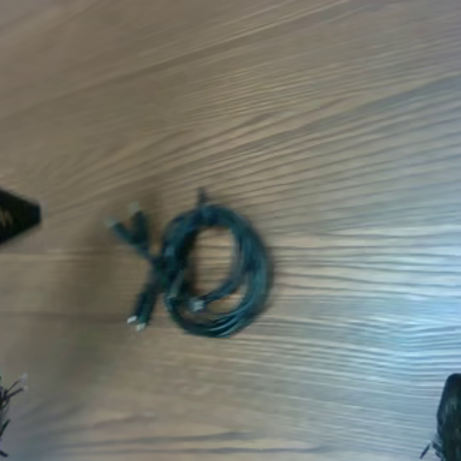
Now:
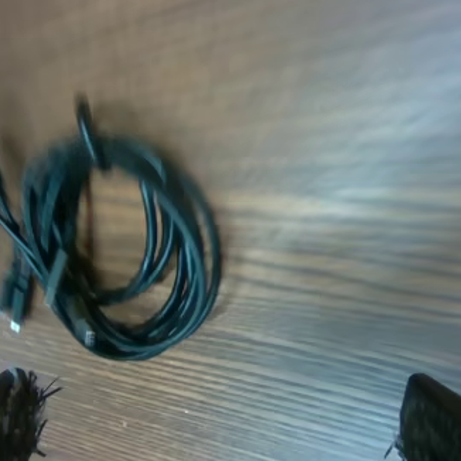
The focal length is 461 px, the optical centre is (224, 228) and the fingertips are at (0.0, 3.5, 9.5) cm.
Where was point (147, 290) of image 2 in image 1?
[226, 297]
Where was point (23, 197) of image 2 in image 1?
[159, 246]
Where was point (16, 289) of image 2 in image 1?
[145, 303]
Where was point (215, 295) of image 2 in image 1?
[267, 296]
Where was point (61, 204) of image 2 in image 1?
[181, 246]
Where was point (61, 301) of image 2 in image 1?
[175, 302]
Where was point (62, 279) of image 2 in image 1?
[180, 287]
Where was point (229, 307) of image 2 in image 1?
[276, 303]
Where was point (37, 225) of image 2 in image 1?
[166, 259]
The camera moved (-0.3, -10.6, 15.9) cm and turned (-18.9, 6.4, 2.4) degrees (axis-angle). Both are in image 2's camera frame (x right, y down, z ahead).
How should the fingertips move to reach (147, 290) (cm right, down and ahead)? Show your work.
In image 1: (226, 297)
Lens distortion: small
Without the rotation = (226, 297) rotated by (18.9, -6.4, -2.4) degrees = (173, 144)
Shift in y = 144 - 290 = -146 px
Pixels from centre = 144 - 228 = -84 px
Depth = (focal length * move down - pixels from centre * move ahead) / shift = (461 * (-10.6) - (-84) * 15.9) / (-146) = (-4886.6 - (-1335.6)) / (-146) = -3551 / (-146) = 24.3 cm
Right of the camera = (x - centre x) * depth / focal length = (147 - 224) * 24.3 / 461 = -4.1 cm
Down from the camera = (y - centre y) * depth / focal length = (290 - 228) * 24.3 / 461 = 3.3 cm
From the fingertips = (right, down, depth) - fingertips = (-4.1, 3.3, 24.3) - (0.0, 3.5, 9.5) = (-4.1, -0.2, 14.8) cm
Would closing now pinch that exact spot? no
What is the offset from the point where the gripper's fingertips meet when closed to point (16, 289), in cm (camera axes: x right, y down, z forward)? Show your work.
In image 1: (145, 303)
Lens distortion: small
Without the rotation = (145, 303) rotated by (18.9, -6.4, -2.4) degrees = (90, 154)
Shift in y = 154 - 289 = -135 px
Pixels from centre = 154 - 228 = -74 px
Depth = (focal length * move down - pixels from centre * move ahead) / shift = (461 * (-10.6) - (-74) * 15.9) / (-135) = (-4886.6 - (-1176.6)) / (-135) = -3710 / (-135) = 27.5 cm
Right of the camera = (x - centre x) * depth / focal length = (16 - 224) * 27.5 / 461 = -12.4 cm
Down from the camera = (y - centre y) * depth / focal length = (289 - 228) * 27.5 / 461 = 3.6 cm
From the fingertips = (right, down, depth) - fingertips = (-12.4, 3.6, 27.5) - (0.0, 3.5, 9.5) = (-12.4, 0.1, 18.0) cm
Would closing now pinch that exact spot? no
